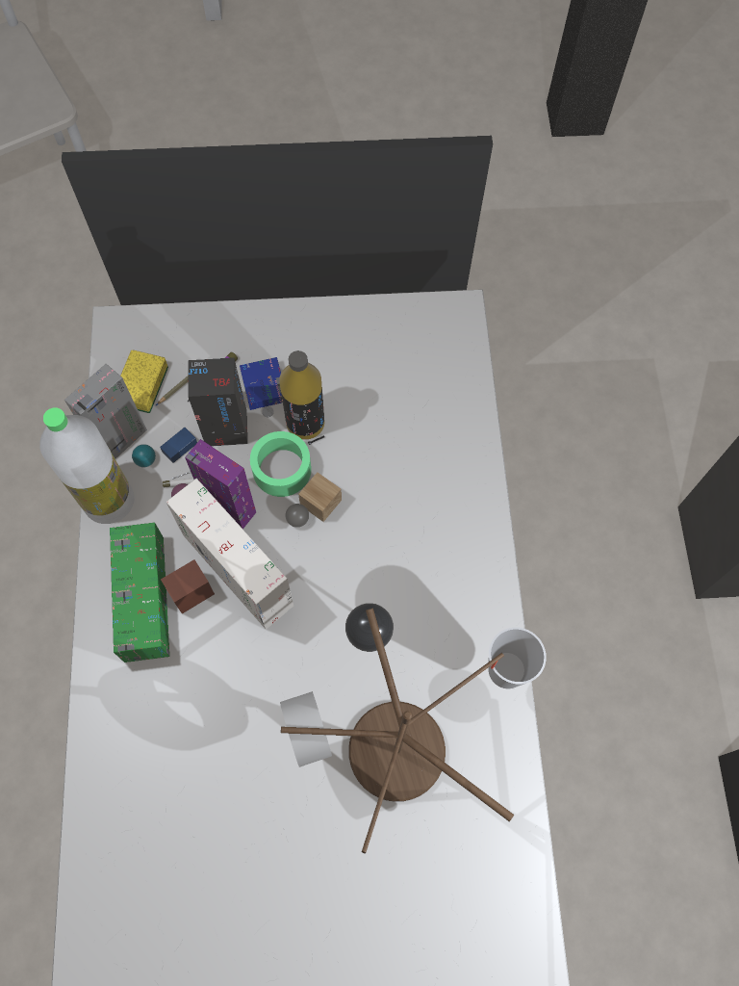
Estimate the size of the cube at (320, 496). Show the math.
Actual size ≈ 6.1 cm
Opposite edges: (306, 484), (334, 508)
Size in the image = √((334 - 306)² + (508 - 484)²) = 37 px
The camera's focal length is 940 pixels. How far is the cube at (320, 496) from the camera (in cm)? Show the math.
Distance from the camera = focal length × actual size / size in the image = 940 × 6.1 / 37 = 155.0 cm
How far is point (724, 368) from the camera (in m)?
2.77
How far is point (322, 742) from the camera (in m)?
1.28
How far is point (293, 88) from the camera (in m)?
3.16
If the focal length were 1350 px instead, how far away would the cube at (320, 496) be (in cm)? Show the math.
Distance from the camera = focal length × actual size / size in the image = 1350 × 6.1 / 37 = 222.6 cm
